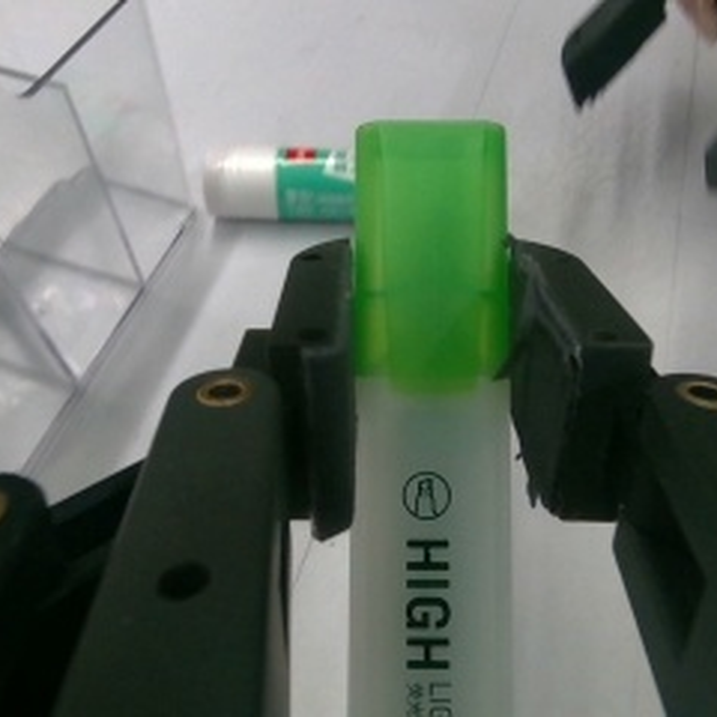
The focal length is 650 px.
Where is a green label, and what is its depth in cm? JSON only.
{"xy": [312, 171], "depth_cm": 22.3}
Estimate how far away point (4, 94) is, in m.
0.138
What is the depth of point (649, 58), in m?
0.316
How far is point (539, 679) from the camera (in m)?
0.164
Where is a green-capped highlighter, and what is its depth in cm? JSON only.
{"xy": [431, 655], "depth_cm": 8.4}
